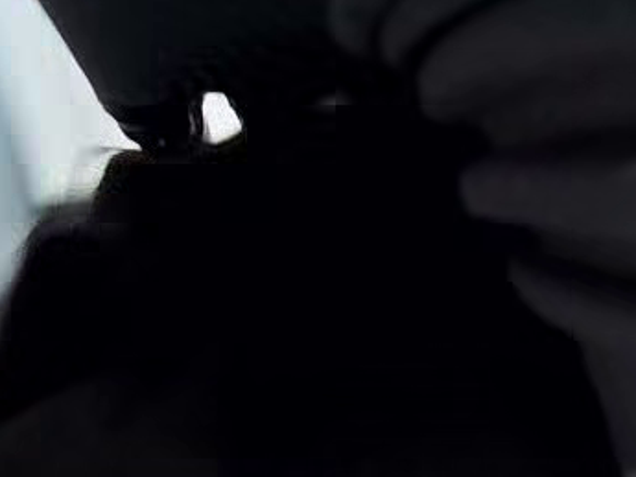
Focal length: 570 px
**Question:** Tell me the distance from the camera to the spot at (627, 218). (Unit: cm)
**Answer:** 4.6 centimetres.

**Question:** Distance of the spot at (137, 476) from the lens, in cm?
**Answer:** 9.1 centimetres.

**Question:** Estimate the distance that separates the spot at (286, 6) and the spot at (115, 15). (Unit: cm)
**Answer:** 3.0 centimetres.

**Question:** For this image, is the spot at (286, 6) less than 17 centimetres away from the camera? Answer yes or no.
**Answer:** Yes.

**Question:** Let me know the depth of the spot at (115, 15). (Unit: cm)
**Answer:** 10.4 centimetres.

**Question:** In this image, which is closer: the spot at (177, 396) or the spot at (196, 135)?
**Answer:** The spot at (177, 396).

**Question:** Distance of the spot at (59, 431) from the lens, in cm?
**Answer:** 10.7 centimetres.

**Question:** Tell me the distance between the spot at (177, 396) and the spot at (59, 431). (Unit: cm)
**Answer:** 2.6 centimetres.

